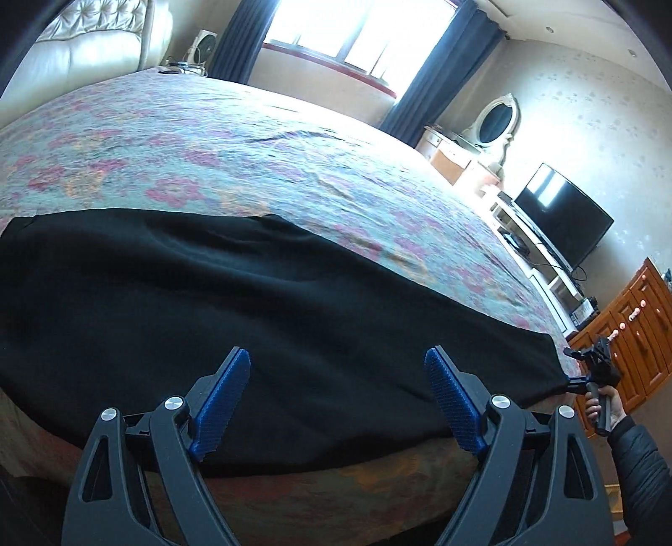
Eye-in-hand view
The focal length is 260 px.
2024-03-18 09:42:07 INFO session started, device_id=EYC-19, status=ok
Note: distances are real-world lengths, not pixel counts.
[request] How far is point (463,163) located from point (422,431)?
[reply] 260.0 cm
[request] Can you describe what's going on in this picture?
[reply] A pair of gripper jaws with blue ridged pads reaches toward a black piece of fabric or clothing spread over a large floral-covered bed. Behind the bed are a bright window with dark blue curtains, a dressing table with an oval mirror and a television. At the right edge, someone's hand holds another dark handheld device near the end of the black fabric.
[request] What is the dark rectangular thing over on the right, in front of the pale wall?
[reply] It's a flat-screen TV standing on a white stand.
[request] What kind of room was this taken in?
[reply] A bedroom.
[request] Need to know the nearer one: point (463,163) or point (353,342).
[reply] point (353,342)
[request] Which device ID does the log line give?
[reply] EYC-19
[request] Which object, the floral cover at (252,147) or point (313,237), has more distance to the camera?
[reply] the floral cover at (252,147)
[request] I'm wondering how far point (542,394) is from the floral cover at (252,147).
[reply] 73.0 cm
